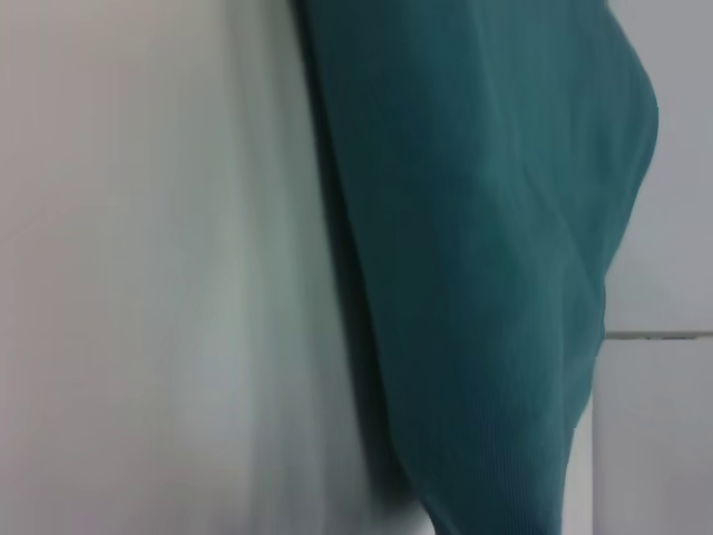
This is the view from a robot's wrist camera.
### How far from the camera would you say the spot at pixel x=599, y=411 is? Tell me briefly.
Estimated at 0.658 meters.

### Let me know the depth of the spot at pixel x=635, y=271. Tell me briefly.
Depth: 0.674 meters.

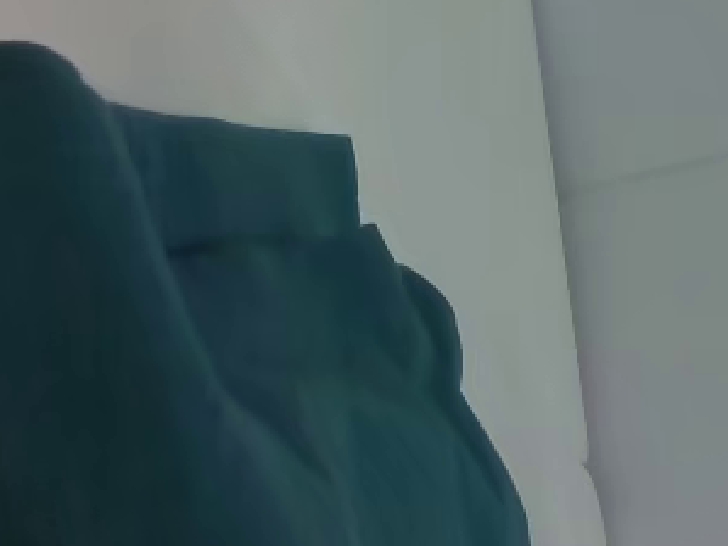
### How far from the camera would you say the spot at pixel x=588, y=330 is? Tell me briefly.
Estimated at 0.922 meters.

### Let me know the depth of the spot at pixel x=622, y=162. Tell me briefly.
Depth: 0.961 meters.

